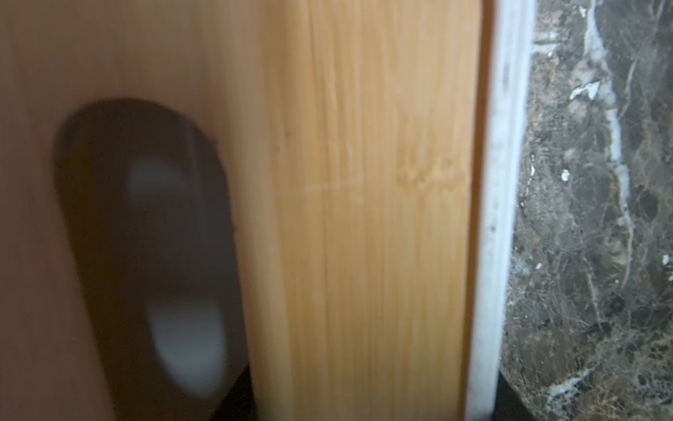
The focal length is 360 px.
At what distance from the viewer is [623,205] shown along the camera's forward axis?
0.170 m

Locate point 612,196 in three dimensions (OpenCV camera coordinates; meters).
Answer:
(0.139, -0.006, 0.169)

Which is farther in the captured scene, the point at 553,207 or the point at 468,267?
the point at 553,207

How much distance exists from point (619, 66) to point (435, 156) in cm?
15.2

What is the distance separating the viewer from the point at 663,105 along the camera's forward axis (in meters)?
0.149

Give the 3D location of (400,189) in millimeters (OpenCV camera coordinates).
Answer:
(11, -4, 60)

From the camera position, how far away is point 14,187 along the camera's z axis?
0.069m

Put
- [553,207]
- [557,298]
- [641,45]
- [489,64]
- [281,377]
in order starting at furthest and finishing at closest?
[557,298] → [553,207] → [641,45] → [281,377] → [489,64]

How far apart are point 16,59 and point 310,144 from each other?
4.8 centimetres

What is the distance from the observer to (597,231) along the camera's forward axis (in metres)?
0.178

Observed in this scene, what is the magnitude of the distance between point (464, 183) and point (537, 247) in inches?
6.14

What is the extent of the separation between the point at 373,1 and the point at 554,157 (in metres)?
0.155

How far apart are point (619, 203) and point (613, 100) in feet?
0.163

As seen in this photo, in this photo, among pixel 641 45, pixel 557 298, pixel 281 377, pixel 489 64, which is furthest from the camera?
pixel 557 298

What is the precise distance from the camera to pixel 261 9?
0.052m

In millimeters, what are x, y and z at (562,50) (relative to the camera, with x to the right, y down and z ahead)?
(102, -67, 146)

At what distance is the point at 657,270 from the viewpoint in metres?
0.181

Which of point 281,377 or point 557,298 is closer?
point 281,377

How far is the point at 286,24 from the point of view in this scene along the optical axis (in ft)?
0.171

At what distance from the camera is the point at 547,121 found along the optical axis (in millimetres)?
160

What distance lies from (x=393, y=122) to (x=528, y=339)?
20.2 centimetres

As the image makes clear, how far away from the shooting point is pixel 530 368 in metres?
0.217
